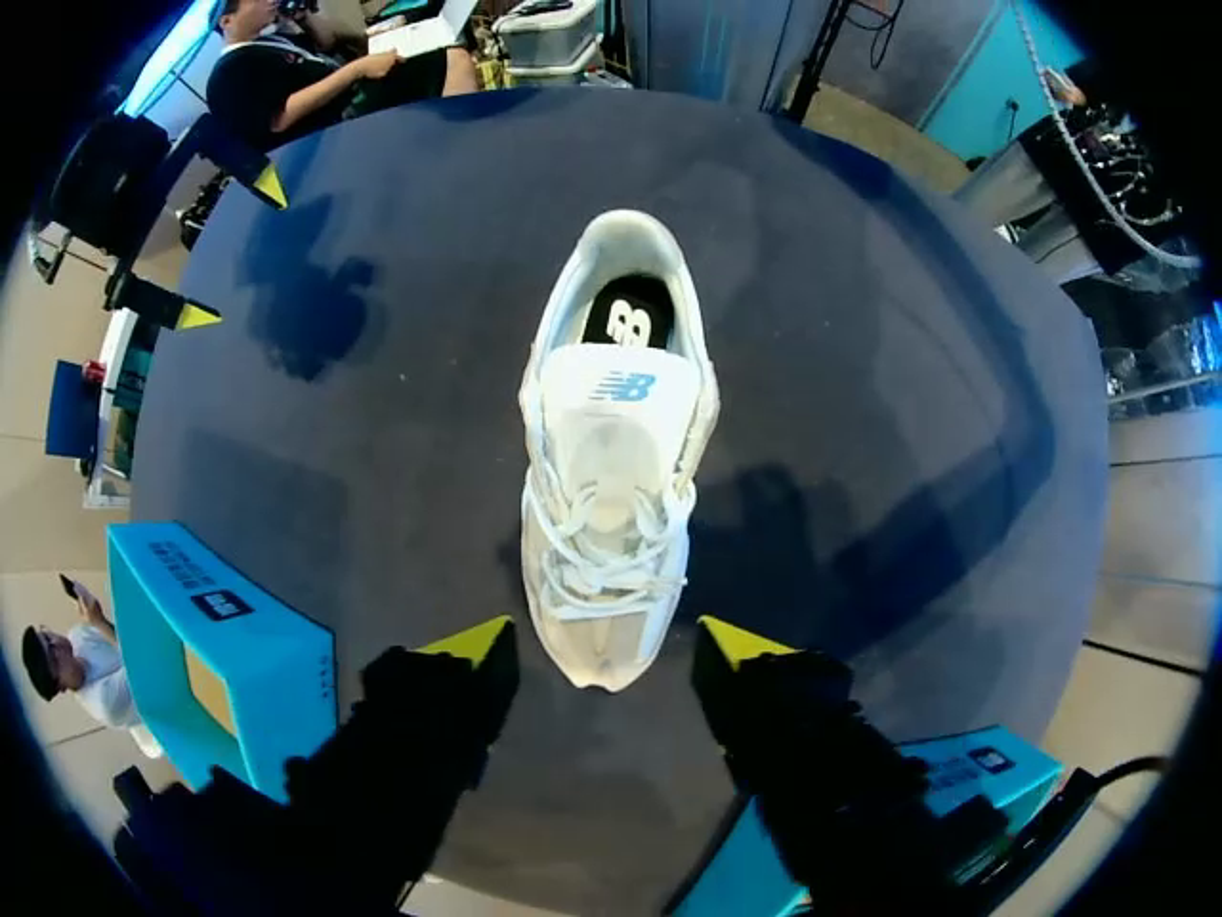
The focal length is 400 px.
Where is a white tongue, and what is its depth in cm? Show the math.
Location: (617, 402)
Edge pixels: (619, 346), (619, 524)
Size in pixels = 524 - 346 = 178 px
Actual size ≈ 8.3 cm
Depth = focal length × actual size / size in pixels = 400 × 8.3 / 178 = 18.7 cm
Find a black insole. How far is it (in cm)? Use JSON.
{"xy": [631, 300], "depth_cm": 23.5}
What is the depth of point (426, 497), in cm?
29.4
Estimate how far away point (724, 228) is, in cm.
29.5
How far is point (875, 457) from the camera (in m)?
0.276
